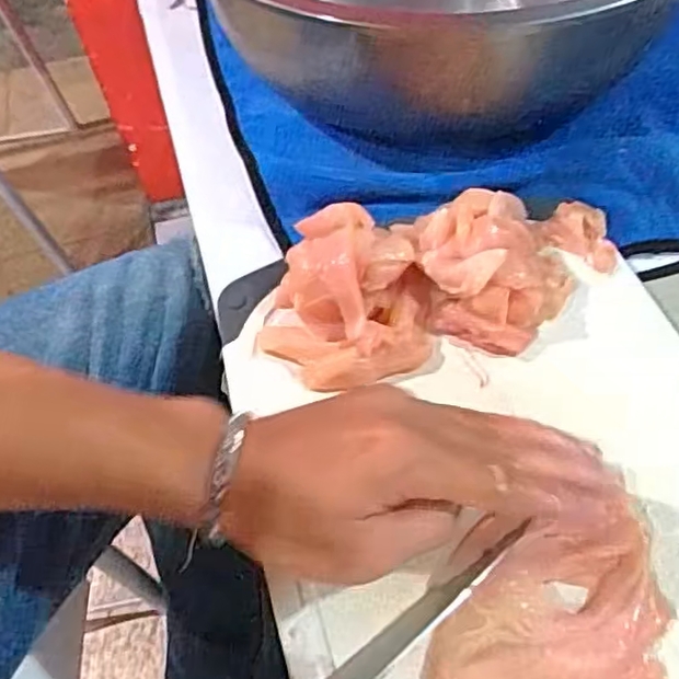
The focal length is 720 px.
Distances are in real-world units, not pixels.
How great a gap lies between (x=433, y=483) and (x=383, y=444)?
2.4cm

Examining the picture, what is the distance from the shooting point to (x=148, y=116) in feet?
3.303

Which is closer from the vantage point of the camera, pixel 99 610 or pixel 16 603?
pixel 16 603

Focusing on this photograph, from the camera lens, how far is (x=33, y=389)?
0.281 m

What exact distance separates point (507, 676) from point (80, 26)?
916mm

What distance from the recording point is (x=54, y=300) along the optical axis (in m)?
0.428

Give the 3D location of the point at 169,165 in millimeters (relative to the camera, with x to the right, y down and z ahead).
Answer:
(-257, -262, 1083)

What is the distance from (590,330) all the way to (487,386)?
68mm

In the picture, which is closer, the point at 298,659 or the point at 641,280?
the point at 298,659

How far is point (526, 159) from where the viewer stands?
444 millimetres

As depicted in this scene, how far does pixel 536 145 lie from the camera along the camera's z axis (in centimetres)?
44.8

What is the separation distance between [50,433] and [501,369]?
0.721ft

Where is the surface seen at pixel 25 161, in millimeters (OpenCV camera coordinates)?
(-552, -313, 1261)

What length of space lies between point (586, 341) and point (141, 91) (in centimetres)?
78.9

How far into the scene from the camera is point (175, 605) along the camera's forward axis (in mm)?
555

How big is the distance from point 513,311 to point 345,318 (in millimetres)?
87

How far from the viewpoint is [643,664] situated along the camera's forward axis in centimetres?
29.0

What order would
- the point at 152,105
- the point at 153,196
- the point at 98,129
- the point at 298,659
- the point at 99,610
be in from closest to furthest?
the point at 298,659 → the point at 99,610 → the point at 152,105 → the point at 153,196 → the point at 98,129

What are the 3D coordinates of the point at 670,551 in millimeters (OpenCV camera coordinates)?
(148, 95, 319)

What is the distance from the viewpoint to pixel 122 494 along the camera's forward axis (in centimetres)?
28.4

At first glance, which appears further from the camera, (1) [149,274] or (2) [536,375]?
(1) [149,274]

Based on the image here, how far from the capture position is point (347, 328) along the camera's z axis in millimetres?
370

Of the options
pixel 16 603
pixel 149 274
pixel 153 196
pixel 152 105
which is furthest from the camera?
pixel 153 196
